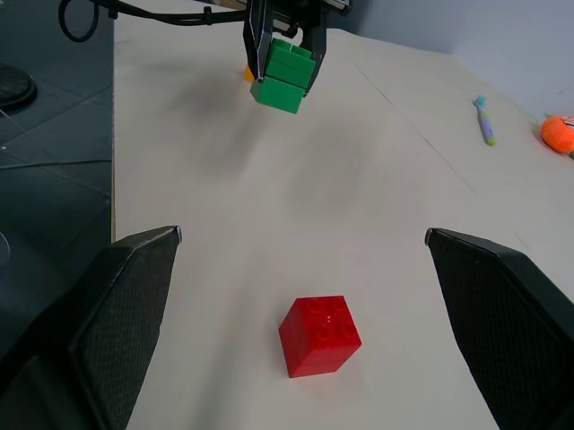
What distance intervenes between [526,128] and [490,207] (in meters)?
0.370

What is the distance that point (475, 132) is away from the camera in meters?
0.565

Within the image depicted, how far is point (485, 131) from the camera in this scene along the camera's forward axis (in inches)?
22.39

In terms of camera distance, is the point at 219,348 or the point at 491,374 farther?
the point at 219,348

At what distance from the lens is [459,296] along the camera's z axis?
0.084 metres

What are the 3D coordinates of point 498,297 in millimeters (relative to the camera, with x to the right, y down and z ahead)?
(42, 17, 69)

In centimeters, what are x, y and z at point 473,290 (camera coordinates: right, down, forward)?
(4.2, 1.7, 7.7)

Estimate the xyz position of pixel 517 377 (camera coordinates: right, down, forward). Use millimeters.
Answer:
(42, 30, 63)

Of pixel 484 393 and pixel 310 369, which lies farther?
pixel 310 369

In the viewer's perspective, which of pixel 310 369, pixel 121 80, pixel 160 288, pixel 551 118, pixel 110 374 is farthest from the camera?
pixel 551 118

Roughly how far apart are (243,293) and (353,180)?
0.181 m

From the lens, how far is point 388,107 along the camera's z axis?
52.7cm

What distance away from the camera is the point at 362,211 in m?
0.325

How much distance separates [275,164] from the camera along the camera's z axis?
13.24 inches

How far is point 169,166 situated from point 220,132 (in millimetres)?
75

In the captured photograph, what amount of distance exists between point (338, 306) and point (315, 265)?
6.9 cm

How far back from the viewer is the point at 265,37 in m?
0.236

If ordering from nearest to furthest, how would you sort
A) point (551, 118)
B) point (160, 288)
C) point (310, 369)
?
point (160, 288), point (310, 369), point (551, 118)

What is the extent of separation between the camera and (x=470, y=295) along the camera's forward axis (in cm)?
7.8

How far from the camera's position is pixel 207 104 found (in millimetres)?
376

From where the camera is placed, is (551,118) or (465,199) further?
(551,118)

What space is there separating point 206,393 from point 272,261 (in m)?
0.098

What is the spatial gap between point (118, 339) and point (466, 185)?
44.3cm
